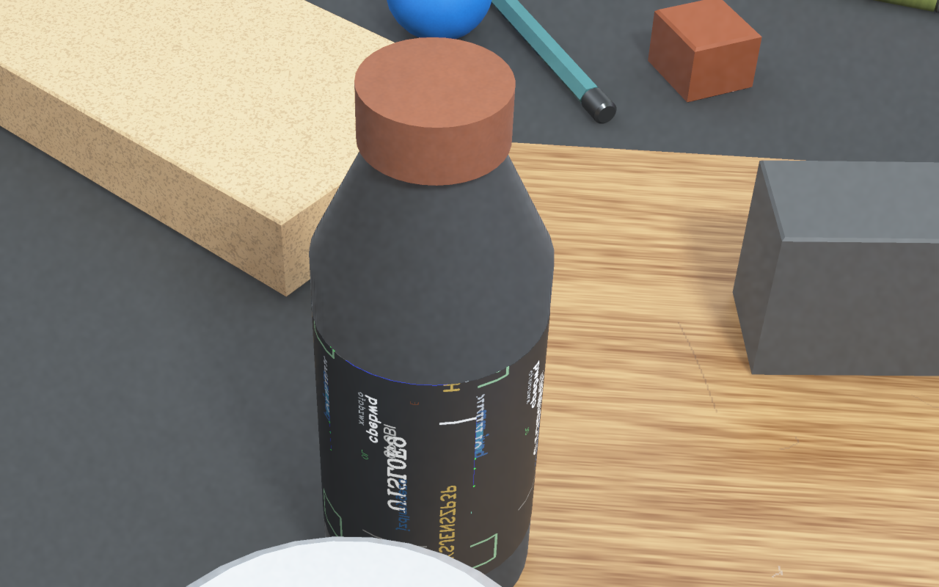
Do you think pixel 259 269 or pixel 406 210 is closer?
pixel 406 210

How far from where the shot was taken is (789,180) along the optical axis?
1.287 feet

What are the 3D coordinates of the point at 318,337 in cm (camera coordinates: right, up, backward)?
(-3.1, -0.9, -30.0)

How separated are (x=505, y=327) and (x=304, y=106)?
0.612 ft

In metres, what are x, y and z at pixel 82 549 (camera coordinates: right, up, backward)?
(-0.096, -0.063, -0.358)

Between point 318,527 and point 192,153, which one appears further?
point 192,153

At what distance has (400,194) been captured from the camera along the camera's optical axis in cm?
27.1

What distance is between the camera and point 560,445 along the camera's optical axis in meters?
0.386

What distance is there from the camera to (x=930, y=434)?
393 millimetres

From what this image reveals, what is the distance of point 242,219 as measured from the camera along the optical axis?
1.372 ft

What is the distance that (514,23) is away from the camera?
0.537 metres

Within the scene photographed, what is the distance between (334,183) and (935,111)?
0.226 metres

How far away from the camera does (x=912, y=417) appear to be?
397 millimetres

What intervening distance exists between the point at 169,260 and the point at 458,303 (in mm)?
186

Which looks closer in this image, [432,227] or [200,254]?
[432,227]

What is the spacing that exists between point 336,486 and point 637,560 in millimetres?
82

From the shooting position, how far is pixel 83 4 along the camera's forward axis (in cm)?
49.0
